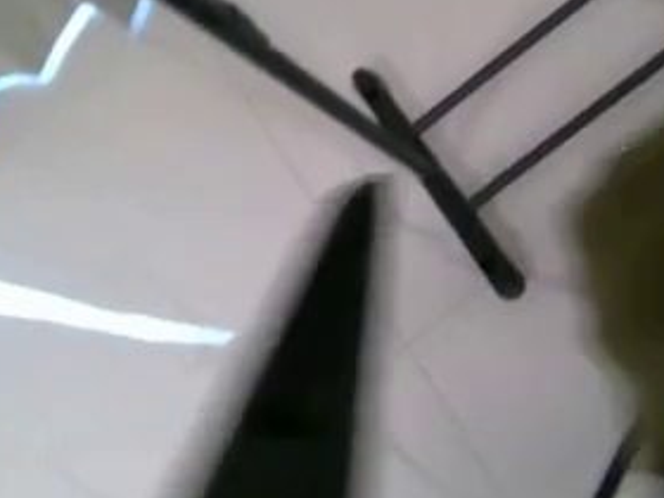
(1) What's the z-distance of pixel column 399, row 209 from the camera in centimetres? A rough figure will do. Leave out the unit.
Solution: 108
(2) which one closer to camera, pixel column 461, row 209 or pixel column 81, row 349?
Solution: pixel column 461, row 209
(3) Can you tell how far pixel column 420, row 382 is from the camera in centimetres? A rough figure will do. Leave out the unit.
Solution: 104
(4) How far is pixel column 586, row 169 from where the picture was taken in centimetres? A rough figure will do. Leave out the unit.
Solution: 98
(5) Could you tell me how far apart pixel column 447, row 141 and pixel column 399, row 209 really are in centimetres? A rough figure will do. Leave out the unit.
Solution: 12
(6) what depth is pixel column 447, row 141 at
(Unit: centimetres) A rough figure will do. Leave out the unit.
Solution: 108
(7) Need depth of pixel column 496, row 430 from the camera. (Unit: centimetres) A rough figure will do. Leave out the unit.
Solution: 98
